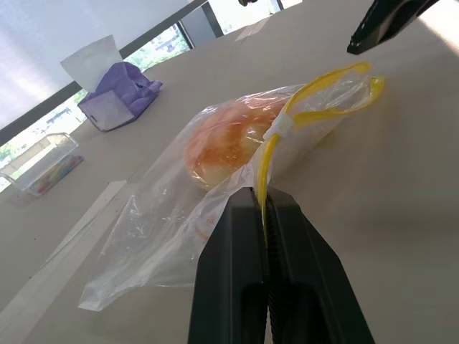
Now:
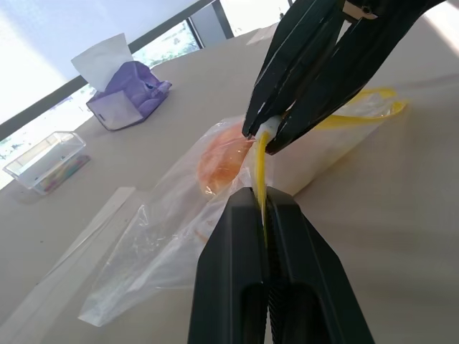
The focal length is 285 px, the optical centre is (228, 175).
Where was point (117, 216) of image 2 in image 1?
[108, 208]
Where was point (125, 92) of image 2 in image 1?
[115, 91]
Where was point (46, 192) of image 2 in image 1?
[40, 193]
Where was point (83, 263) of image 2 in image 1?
[75, 254]
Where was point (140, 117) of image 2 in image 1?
[132, 116]
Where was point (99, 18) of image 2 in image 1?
[89, 24]
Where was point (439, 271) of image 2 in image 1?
[413, 224]
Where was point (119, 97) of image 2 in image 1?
[109, 97]
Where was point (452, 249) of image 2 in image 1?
[425, 203]
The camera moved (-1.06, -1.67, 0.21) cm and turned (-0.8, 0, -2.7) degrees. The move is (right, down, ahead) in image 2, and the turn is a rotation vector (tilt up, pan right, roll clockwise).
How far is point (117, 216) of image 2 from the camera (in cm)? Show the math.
In image 1: (108, 208)
Lens distortion: small
Corrected for the turn = (108, 208) rotated by (0.8, 0, 2.7) degrees = (107, 198)
Disparity in y = 198 - 216 = -18 px
Pixels from centre = 198 - 175 = 23 px
Depth = (focal length * move down - pixels from centre * move ahead) / disparity = (285 * (-1.67) - 23 * 0.21) / (-18) = (-475.95 - 4.83) / (-18) = -480.78 / (-18) = 26.7 cm
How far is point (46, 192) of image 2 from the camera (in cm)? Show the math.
In image 1: (40, 193)
Lens distortion: small
Corrected for the turn = (40, 193) rotated by (0.8, 0, 2.7) degrees = (40, 180)
Disparity in y = 180 - 192 = -12 px
Pixels from centre = 180 - 175 = 5 px
Depth = (focal length * move down - pixels from centre * move ahead) / disparity = (285 * (-1.67) - 5 * 0.21) / (-12) = (-475.95 - 1.05) / (-12) = -477 / (-12) = 39.8 cm
